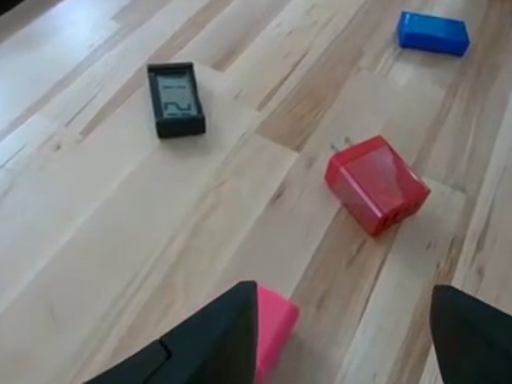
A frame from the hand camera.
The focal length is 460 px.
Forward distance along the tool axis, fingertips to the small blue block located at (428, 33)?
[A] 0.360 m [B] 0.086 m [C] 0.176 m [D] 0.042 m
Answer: [A]
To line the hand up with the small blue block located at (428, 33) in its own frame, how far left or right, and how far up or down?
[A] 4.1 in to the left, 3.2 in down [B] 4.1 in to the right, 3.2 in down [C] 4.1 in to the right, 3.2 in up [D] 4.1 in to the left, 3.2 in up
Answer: [C]
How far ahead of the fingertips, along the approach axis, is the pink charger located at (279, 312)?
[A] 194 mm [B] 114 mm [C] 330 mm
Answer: [B]
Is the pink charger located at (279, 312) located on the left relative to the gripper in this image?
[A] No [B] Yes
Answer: [B]
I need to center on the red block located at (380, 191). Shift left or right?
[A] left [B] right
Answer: [B]
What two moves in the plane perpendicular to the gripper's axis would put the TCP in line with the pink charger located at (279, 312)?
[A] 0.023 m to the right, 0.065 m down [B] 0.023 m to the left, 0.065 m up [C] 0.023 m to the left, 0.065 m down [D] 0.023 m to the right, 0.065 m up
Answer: [C]
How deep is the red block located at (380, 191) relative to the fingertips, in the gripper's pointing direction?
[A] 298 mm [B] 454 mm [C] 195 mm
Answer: [C]
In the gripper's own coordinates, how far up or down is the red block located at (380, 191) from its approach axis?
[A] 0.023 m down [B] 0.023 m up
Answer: [A]
